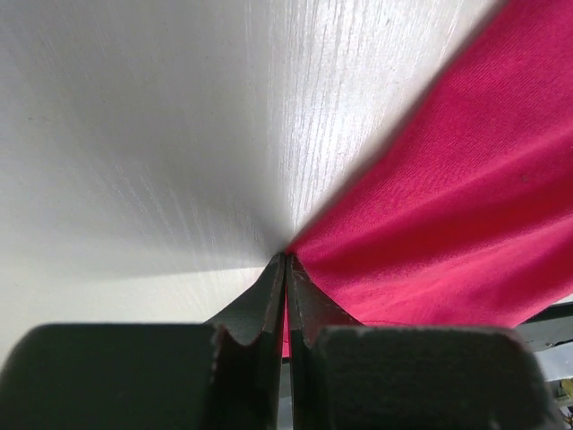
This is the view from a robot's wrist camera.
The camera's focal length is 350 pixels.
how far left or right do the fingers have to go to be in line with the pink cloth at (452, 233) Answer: 6.2 cm right or so.
